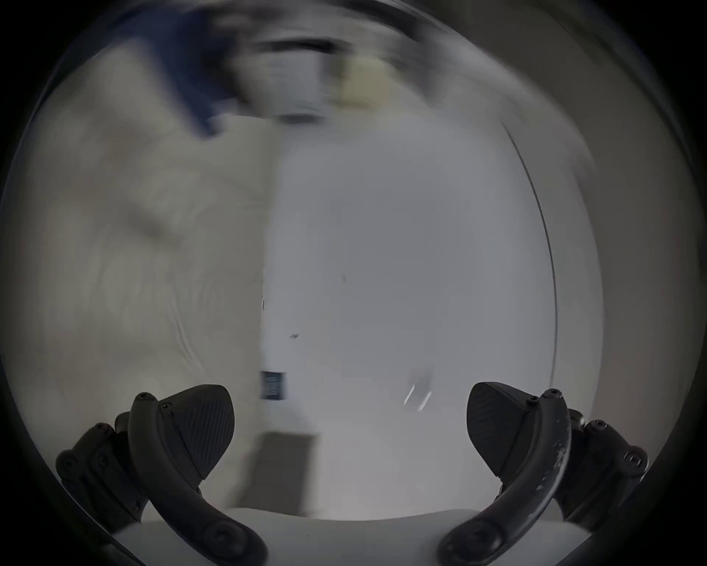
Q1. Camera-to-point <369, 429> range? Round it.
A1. Roughly 1.1m.

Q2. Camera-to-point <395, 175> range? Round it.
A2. Roughly 1.4m.

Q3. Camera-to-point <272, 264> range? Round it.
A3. Roughly 1.2m.

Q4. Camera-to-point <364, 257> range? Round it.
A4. Roughly 1.3m.

